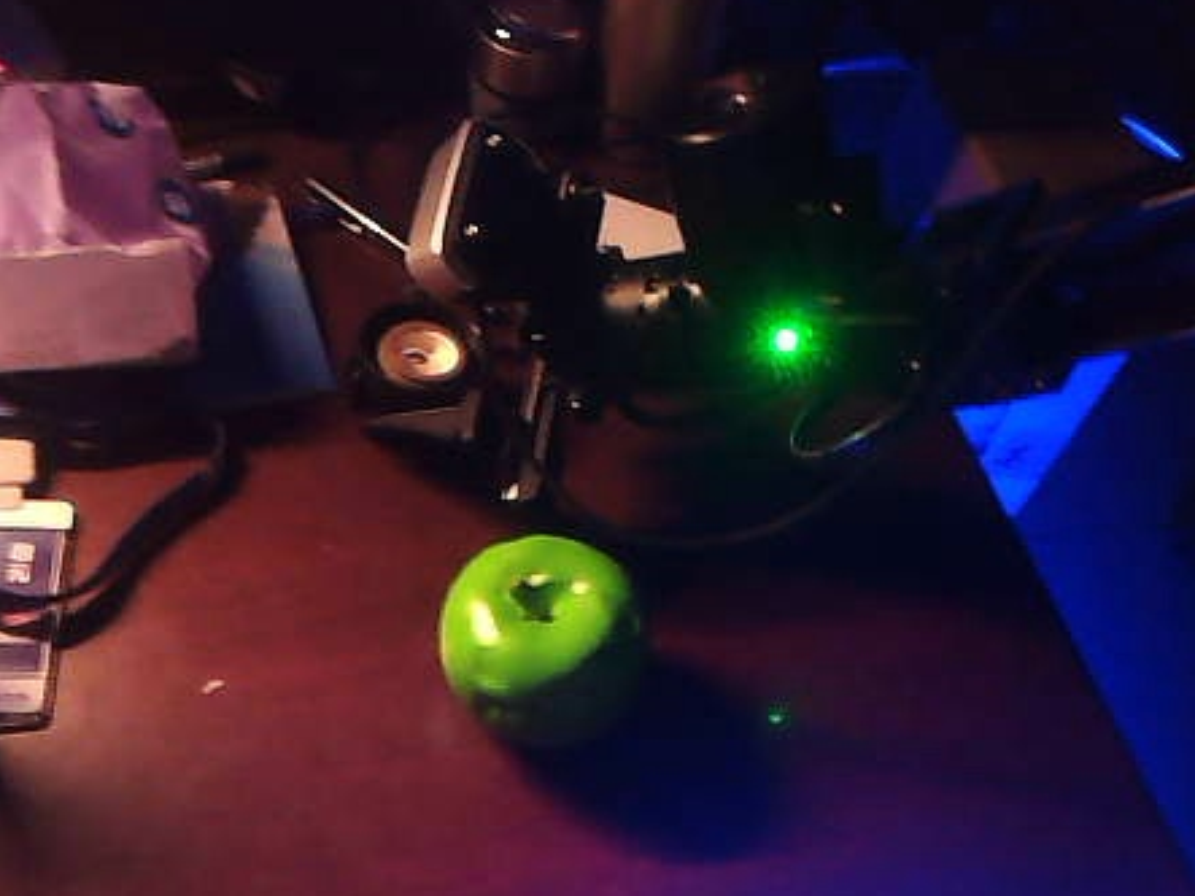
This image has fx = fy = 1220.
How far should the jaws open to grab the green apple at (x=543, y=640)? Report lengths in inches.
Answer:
3.0 in.
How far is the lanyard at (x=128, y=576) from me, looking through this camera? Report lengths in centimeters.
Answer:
52.2 cm.
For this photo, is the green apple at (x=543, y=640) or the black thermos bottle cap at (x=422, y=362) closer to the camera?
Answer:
The green apple.
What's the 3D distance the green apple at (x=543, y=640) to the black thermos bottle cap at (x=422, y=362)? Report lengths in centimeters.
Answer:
17.0 cm.
